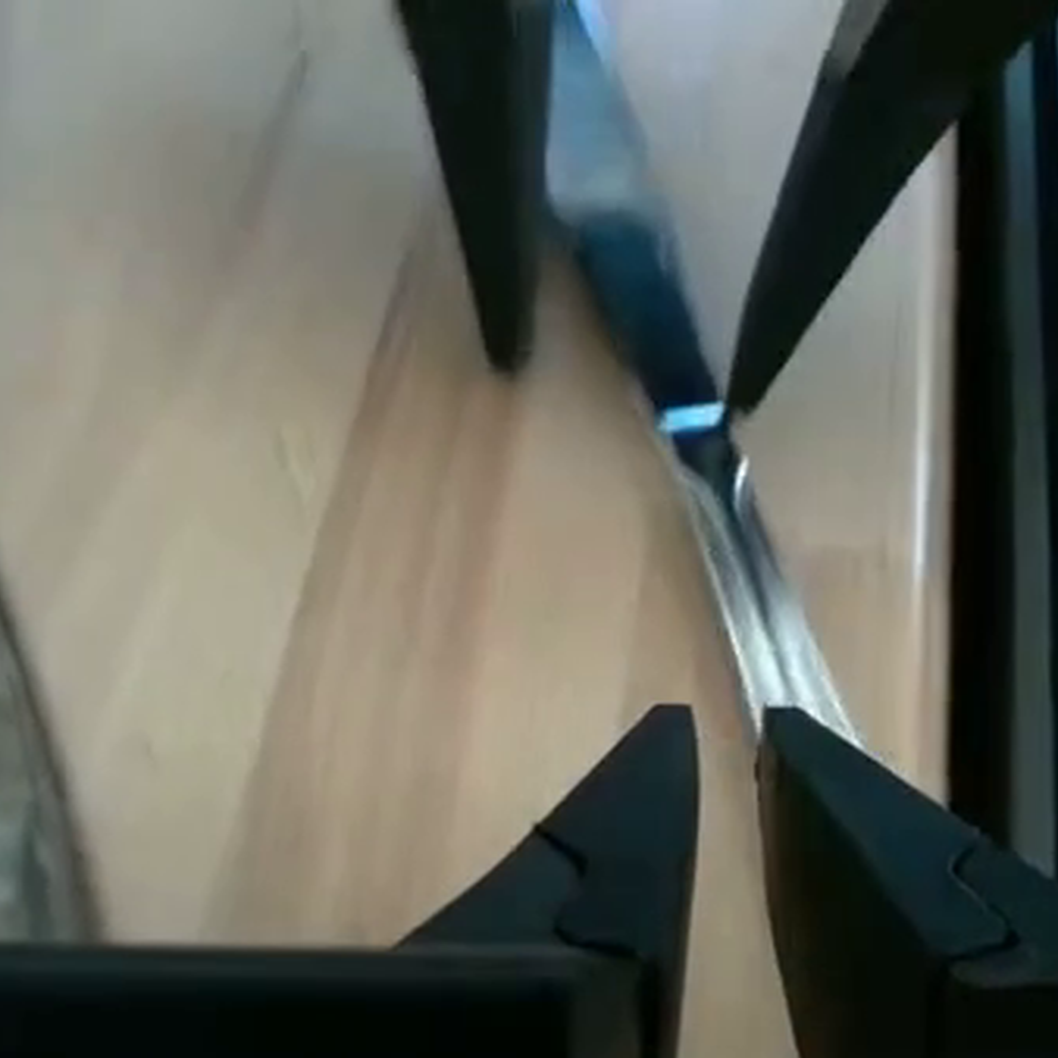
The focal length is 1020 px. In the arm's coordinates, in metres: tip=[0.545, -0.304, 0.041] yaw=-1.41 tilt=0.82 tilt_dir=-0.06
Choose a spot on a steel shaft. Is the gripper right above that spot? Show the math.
Steel shaft: at (746, 580)
Spot straight below the gripper: (645, 816)
Error right in the image ~ 0.015 m
Error up in the image ~ 0.035 m
Image right, in the arm's axes = (cos(yaw), sin(yaw)) = (cos(-1.41), sin(-1.41)) = (0.160, -0.987)
Image up, in the arm's axes = (-sin(yaw), cos(yaw)) = (0.987, 0.160)
Move = error right * image right + error up * image up = 0.015 * (0.160, -0.987) + 0.035 * (0.987, 0.160) = (0.037, -0.009) m
Target = tip + move = (0.545, -0.304) + (0.037, -0.009) = (0.582, -0.313) m
Length of the move = sqrt(0.037**2 + (-0.009)**2) = 0.038 m
Lined up (within 0.02 m)? 0.038 >= 0.02, so no
